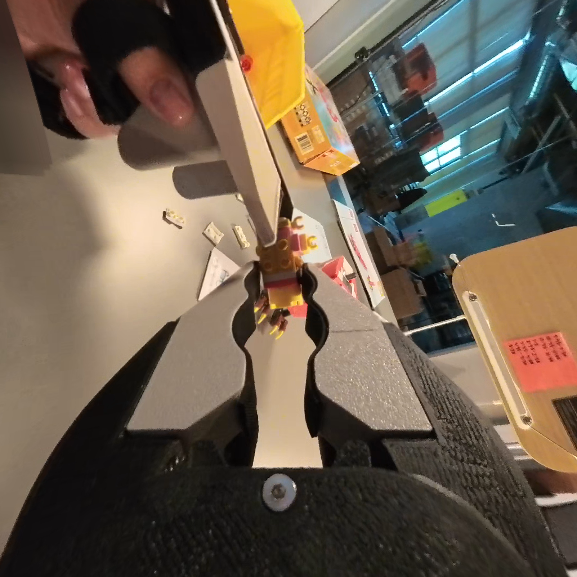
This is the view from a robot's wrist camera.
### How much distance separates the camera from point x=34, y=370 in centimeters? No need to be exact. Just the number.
12

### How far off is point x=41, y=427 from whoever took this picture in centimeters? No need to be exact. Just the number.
12

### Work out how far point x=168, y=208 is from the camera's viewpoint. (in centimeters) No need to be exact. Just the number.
22

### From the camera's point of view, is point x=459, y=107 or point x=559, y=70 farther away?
point x=459, y=107

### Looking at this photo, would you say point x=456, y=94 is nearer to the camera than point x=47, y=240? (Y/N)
N

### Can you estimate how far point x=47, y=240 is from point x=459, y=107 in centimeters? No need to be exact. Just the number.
653

